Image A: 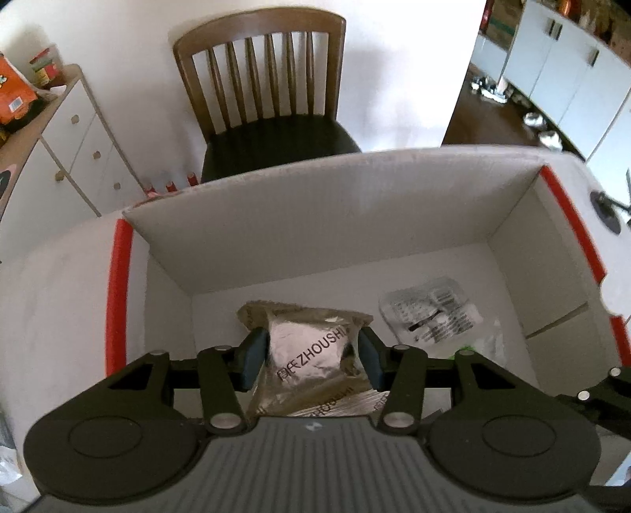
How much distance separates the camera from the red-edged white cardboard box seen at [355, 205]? ~17 cm
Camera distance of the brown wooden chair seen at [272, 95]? ~78 cm
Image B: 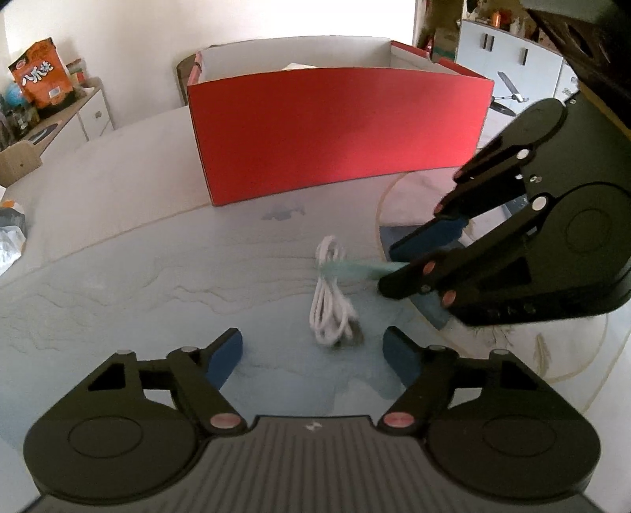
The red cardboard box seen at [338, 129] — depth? ~22 cm
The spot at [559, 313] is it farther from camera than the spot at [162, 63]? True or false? false
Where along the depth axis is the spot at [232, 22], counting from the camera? ~76 cm
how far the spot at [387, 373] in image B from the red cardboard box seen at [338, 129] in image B ~18 cm
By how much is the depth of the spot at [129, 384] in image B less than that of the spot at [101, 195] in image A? 57 cm
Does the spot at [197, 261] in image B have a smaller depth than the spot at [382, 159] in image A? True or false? false
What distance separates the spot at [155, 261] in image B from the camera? ~20 cm
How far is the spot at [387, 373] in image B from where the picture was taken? ~15 cm
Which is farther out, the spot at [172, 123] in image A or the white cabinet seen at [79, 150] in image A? the spot at [172, 123] in image A
